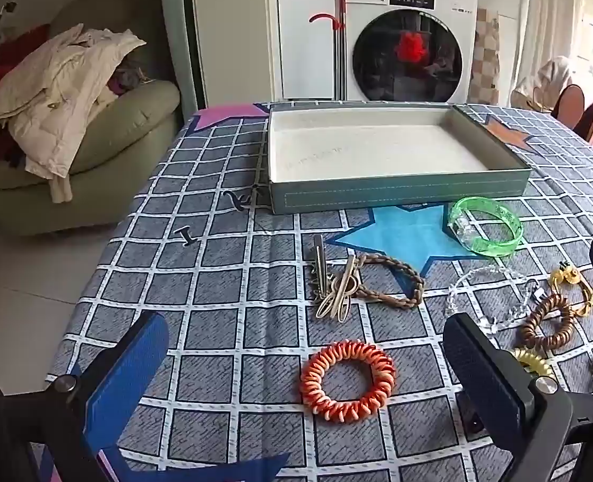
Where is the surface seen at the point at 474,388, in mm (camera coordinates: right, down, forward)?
(53, 45, 81)

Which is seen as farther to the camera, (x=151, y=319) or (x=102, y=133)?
(x=102, y=133)

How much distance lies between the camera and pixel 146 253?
0.928ft

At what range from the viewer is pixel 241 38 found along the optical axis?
95.4 cm

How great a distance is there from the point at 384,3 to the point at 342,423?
55.57 inches

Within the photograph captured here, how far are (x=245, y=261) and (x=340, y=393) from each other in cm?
13.3

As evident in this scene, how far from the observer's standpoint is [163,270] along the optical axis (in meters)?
0.27

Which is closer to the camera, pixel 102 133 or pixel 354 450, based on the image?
pixel 354 450

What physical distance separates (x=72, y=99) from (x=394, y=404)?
3.649 ft

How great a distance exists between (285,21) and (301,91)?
334mm

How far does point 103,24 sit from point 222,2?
0.67 meters

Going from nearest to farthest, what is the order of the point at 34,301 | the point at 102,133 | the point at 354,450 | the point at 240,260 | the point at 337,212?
the point at 354,450
the point at 240,260
the point at 337,212
the point at 102,133
the point at 34,301

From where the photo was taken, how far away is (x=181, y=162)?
413 millimetres

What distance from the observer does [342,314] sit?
0.22m

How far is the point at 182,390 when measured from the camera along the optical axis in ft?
0.60

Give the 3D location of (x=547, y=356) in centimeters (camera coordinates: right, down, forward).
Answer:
(17.6, 8.6, 17.1)

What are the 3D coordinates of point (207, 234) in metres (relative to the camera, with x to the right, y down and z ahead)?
(-0.083, -0.005, 0.298)

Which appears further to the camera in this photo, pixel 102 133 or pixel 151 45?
pixel 151 45

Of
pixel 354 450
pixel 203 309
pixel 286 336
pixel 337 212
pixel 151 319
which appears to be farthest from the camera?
pixel 337 212

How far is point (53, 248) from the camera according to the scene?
3.633 feet

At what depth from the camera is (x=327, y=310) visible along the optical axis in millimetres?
218

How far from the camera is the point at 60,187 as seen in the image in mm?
851

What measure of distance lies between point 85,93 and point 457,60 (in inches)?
57.71
